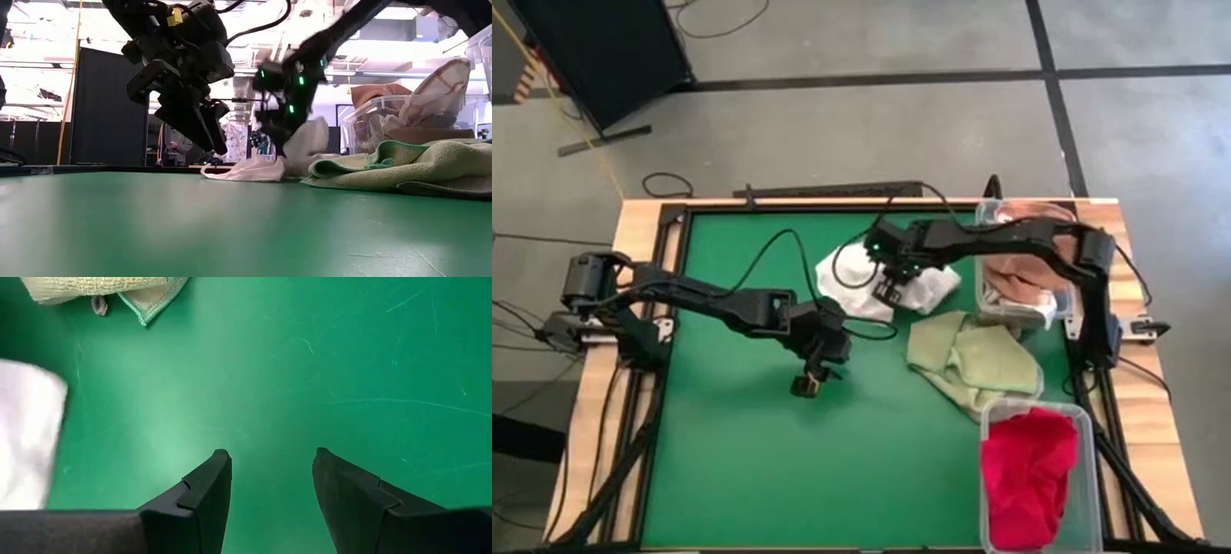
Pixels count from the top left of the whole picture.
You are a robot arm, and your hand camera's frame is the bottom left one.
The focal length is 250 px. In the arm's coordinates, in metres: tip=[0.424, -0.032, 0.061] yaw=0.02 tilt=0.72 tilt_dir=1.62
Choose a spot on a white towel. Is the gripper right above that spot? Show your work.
White towel: pixel (28, 434)
Going straight down, the gripper lands at: (266, 476)
Offset right in the image ≈ -0.150 m
Offset up in the image ≈ 0.025 m
Image right, in the arm's axes = (cos(yaw), sin(yaw)) = (cos(0.02), sin(0.02)) = (1.000, 0.020)
Image up, in the arm's axes = (-sin(yaw), cos(yaw)) = (-0.020, 1.000)
Move = offset right × image right + offset up × image up = -0.150 × (1.000, 0.020) + 0.025 × (-0.020, 1.000) = (-0.150, 0.022) m
Target = tip + move = (0.424, -0.032) + (-0.150, 0.022) = (0.274, -0.010) m
Length of the move = √((-0.150)² + 0.022²) = 0.152 m
Lined up (within 0.02 m)? 0.152 ≥ 0.02, so no
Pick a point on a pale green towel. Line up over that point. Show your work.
Pale green towel: pixel (115, 291)
Going straight down, the gripper lands at: (266, 476)
Offset right in the image ≈ -0.099 m
Offset up in the image ≈ 0.117 m
Image right, in the arm's axes = (cos(yaw), sin(yaw)) = (cos(0.02), sin(0.02)) = (1.000, 0.020)
Image up, in the arm's axes = (-sin(yaw), cos(yaw)) = (-0.020, 1.000)
Move = offset right × image right + offset up × image up = -0.099 × (1.000, 0.020) + 0.117 × (-0.020, 1.000) = (-0.101, 0.115) m
Target = tip + move = (0.424, -0.032) + (-0.101, 0.115) = (0.323, 0.083) m
Length of the move = √((-0.101)² + 0.115²) = 0.153 m
Lined up before moving (within 0.02 m)? 0.153 ≥ 0.02, so no
